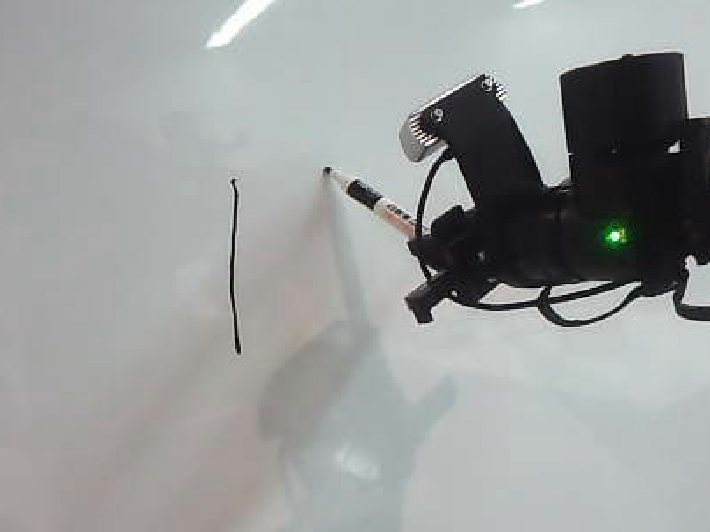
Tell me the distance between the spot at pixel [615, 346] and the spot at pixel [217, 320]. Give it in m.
The distance separating the spot at pixel [615, 346] and the spot at pixel [217, 320] is roughly 0.381 m.
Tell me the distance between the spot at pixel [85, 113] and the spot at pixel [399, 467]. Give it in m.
The distance separating the spot at pixel [85, 113] and the spot at pixel [399, 467] is roughly 0.358 m.
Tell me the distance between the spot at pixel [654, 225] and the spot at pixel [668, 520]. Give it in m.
The distance separating the spot at pixel [654, 225] and the spot at pixel [668, 520] is roughly 0.495 m.
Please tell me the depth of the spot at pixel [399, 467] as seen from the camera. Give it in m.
The estimated depth of the spot at pixel [399, 467] from the camera is 0.646 m.
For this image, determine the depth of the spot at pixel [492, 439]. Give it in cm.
The range from the camera to the spot at pixel [492, 439] is 68.4 cm.
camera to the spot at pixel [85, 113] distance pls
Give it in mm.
Along the camera's viewing axis, the spot at pixel [85, 113] is 547 mm out.
